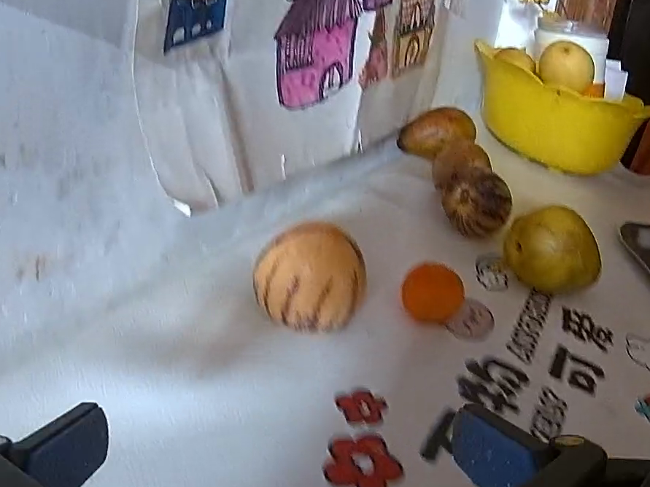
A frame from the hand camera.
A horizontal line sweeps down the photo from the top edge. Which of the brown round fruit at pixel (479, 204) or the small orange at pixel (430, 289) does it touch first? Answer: the brown round fruit
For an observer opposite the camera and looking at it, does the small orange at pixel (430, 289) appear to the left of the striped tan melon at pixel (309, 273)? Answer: yes
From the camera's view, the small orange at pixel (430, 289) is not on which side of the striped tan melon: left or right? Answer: left
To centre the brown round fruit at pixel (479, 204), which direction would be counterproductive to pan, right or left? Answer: left
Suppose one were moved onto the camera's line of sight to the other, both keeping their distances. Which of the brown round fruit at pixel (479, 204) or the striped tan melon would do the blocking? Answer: the striped tan melon
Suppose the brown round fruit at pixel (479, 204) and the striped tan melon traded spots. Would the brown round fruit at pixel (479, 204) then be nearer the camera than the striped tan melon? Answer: yes
